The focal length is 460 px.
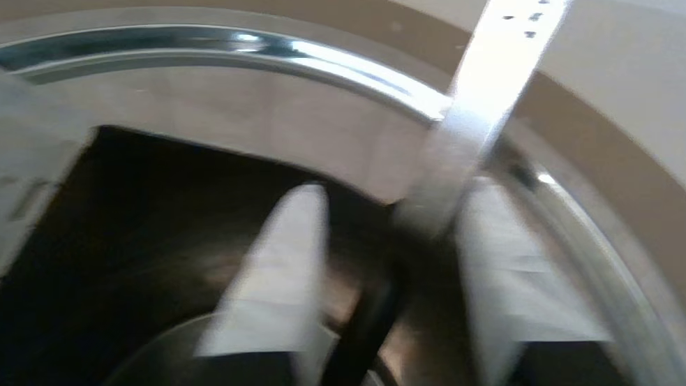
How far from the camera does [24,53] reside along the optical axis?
153 millimetres

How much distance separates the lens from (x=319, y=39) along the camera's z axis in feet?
0.56

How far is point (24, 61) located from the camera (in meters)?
0.15

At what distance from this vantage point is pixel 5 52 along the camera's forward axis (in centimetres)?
15.3

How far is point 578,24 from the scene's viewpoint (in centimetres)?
25.5

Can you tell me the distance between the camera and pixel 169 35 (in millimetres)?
163

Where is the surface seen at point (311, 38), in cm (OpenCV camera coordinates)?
(-1.2, -5.7, 17.1)

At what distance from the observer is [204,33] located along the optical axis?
16.5 centimetres

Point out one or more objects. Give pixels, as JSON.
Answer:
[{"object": "black knob", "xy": [359, 342]}]

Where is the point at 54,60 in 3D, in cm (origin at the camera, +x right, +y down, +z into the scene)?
(-9.6, -4.4, 15.5)

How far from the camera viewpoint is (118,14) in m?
0.17
